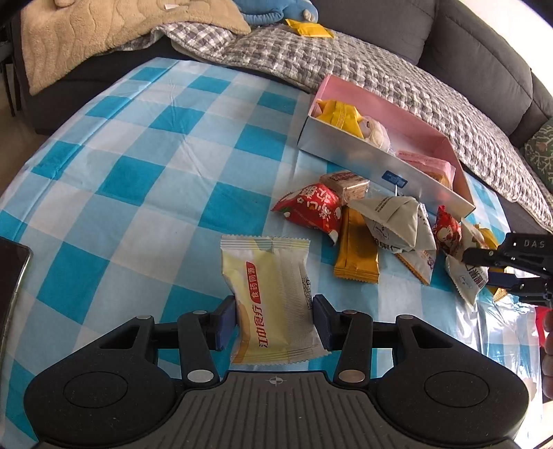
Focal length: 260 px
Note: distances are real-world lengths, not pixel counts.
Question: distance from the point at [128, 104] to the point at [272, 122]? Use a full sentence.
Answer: The point at [128, 104] and the point at [272, 122] are 8.0 inches apart.

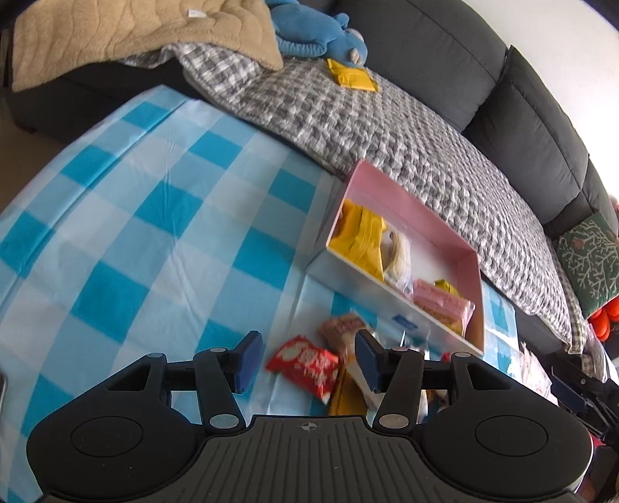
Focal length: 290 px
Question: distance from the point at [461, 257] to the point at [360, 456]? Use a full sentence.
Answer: The point at [461, 257] and the point at [360, 456] are 18.3 inches apart.

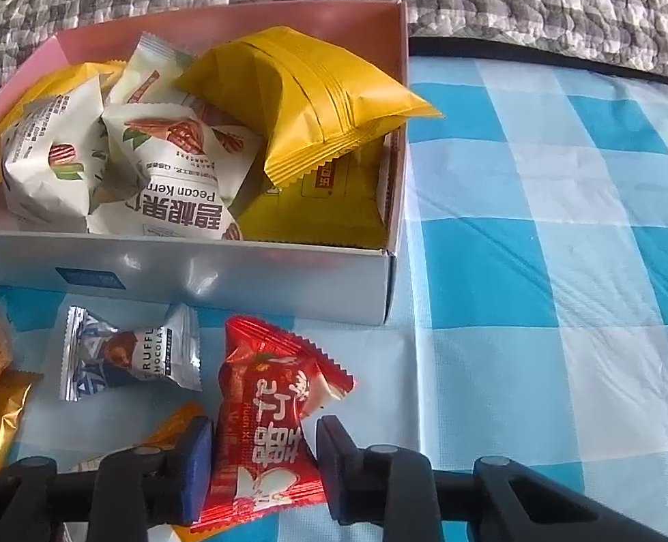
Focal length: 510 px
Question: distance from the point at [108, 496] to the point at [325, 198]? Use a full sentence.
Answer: The point at [108, 496] and the point at [325, 198] are 6.2 inches apart.

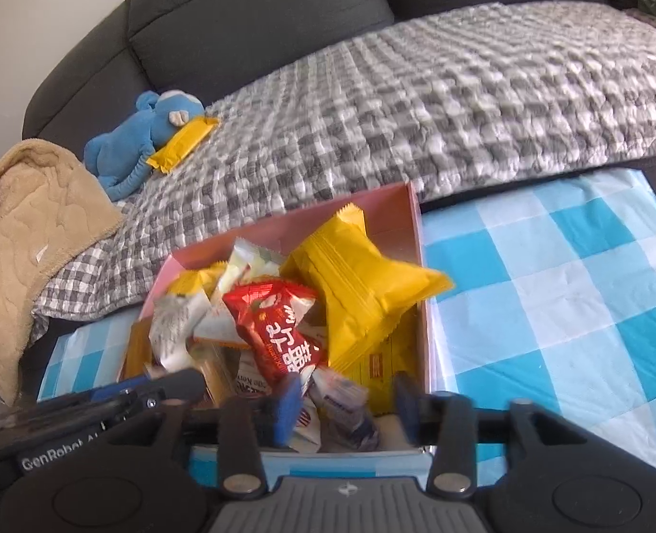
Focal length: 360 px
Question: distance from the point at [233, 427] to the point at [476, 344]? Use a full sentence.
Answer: The point at [233, 427] and the point at [476, 344] are 6.7 inches apart.

